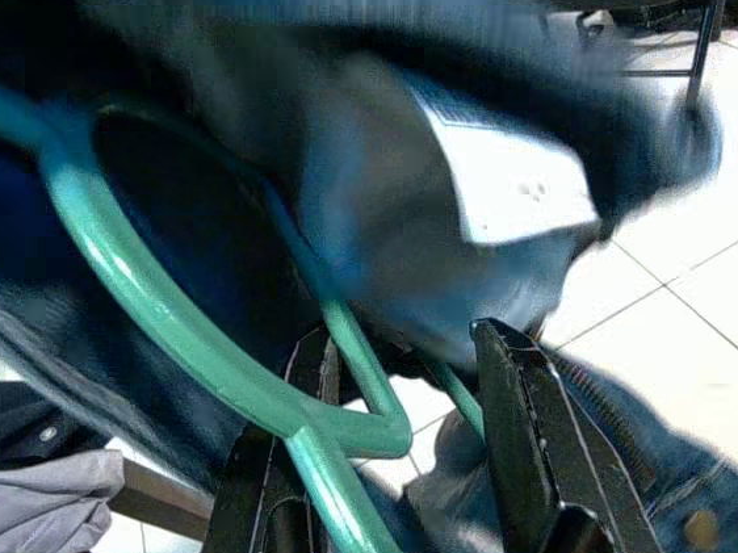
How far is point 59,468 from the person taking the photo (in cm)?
38.9

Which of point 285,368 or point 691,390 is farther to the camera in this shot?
point 691,390

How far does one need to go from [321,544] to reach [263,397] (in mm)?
24

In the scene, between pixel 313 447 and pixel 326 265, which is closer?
pixel 313 447

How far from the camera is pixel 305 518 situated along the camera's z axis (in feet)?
0.23

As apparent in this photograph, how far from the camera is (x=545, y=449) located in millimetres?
72

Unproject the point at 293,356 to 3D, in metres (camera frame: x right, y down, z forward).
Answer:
(-0.013, 0.014, 0.091)

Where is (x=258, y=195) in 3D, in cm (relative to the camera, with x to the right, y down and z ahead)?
(-2.6, -1.9, 12.2)

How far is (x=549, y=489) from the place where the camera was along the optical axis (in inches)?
2.66

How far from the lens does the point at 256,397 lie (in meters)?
0.07

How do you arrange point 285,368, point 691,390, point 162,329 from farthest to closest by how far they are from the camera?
point 691,390, point 285,368, point 162,329

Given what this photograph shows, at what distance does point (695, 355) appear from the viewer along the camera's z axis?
2.853 ft

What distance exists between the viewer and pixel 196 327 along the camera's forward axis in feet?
0.21

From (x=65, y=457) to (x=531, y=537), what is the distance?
43.1 centimetres

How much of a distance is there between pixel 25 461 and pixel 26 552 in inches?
2.44

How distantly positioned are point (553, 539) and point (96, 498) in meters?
0.44

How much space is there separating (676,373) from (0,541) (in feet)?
2.96

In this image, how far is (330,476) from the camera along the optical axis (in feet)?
0.23

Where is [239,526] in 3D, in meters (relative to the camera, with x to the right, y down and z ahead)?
(-0.016, 0.031, 0.065)

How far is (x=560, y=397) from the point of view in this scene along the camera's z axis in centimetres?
8.0

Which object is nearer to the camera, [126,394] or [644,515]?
[644,515]

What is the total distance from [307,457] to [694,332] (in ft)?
3.24

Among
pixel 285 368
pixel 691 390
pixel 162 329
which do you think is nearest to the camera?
pixel 162 329
